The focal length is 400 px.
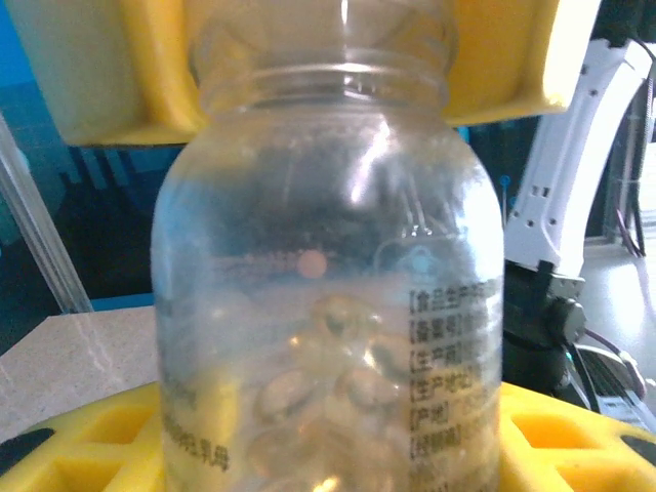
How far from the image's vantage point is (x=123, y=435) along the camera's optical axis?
7.0cm

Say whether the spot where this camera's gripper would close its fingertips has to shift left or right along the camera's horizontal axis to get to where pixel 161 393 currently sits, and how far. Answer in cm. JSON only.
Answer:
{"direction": "left", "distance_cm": 2.6}

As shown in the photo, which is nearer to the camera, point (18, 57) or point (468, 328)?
point (468, 328)

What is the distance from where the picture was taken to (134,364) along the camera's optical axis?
22.75 inches

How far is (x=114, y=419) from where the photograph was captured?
2.72 inches

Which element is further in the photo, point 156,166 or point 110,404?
point 156,166

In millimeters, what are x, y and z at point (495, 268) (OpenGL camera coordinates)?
(24, -3, -58)

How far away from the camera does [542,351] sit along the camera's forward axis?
1.189ft

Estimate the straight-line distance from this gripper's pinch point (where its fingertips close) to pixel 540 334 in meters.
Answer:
0.316

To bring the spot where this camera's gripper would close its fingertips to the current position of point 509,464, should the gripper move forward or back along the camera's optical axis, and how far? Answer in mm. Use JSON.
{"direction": "back", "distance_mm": 37}

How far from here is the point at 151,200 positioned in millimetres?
719

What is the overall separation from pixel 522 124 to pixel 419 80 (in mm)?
654

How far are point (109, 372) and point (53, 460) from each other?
603mm

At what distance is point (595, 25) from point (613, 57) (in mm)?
34

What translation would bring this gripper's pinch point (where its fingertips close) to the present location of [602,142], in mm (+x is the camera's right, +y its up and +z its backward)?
(231, 121, -241)

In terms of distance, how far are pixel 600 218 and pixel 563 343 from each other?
0.370 meters

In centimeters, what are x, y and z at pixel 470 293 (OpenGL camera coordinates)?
(1.9, -0.7, -5.4)

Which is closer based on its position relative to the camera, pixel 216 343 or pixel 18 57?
pixel 216 343

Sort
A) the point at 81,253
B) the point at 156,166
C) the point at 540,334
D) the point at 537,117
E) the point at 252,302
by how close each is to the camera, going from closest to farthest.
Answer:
the point at 252,302, the point at 540,334, the point at 537,117, the point at 156,166, the point at 81,253

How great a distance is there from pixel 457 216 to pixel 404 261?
0.033ft

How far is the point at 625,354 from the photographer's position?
416 mm

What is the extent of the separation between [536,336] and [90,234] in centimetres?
76.2

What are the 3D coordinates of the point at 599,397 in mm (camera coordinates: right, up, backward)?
(270, -151, -393)

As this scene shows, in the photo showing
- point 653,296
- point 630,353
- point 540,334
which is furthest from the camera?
point 653,296

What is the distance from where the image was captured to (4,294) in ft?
2.233

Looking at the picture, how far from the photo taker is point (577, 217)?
343 millimetres

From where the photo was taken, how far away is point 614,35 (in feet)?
1.022
